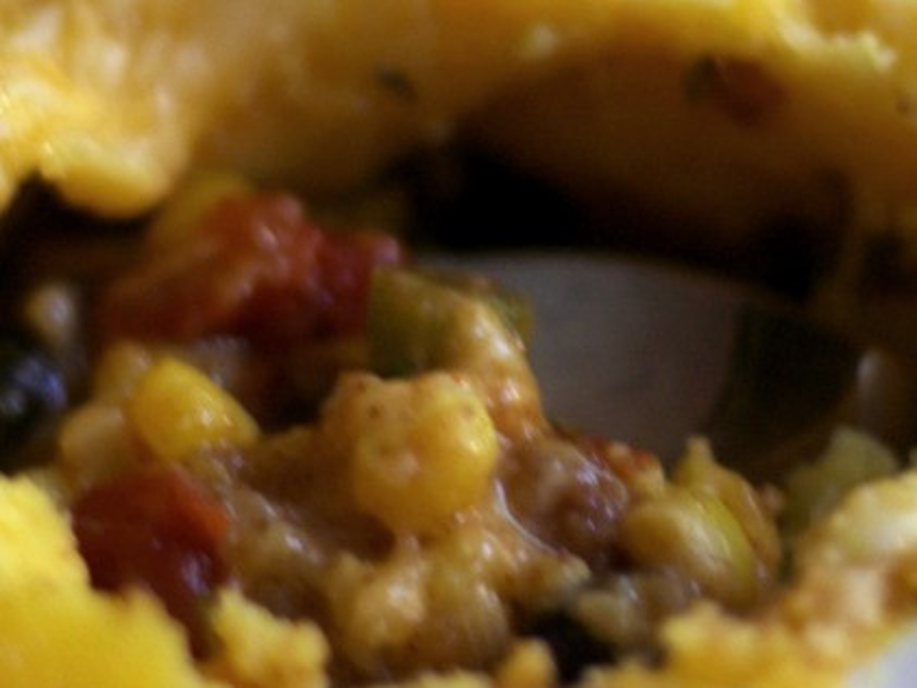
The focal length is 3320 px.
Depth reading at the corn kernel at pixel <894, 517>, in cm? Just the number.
21.3
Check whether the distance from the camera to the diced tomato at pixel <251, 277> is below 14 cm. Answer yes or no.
No.
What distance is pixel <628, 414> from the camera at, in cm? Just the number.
24.2
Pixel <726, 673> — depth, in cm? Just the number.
20.1
